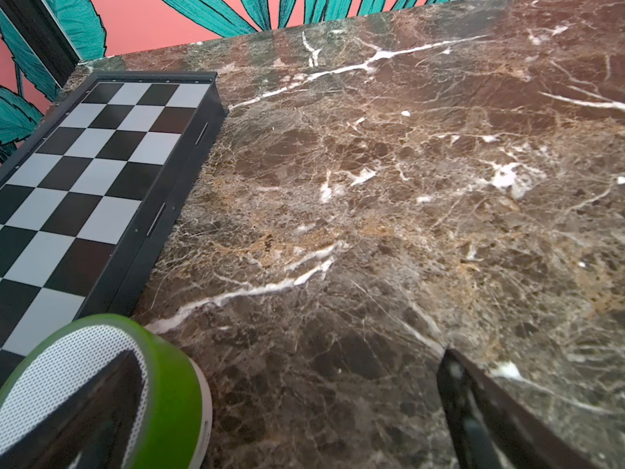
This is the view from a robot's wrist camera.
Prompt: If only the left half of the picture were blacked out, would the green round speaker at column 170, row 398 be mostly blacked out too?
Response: Yes

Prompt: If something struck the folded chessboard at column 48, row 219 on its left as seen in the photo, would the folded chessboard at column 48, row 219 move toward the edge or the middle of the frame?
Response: The middle

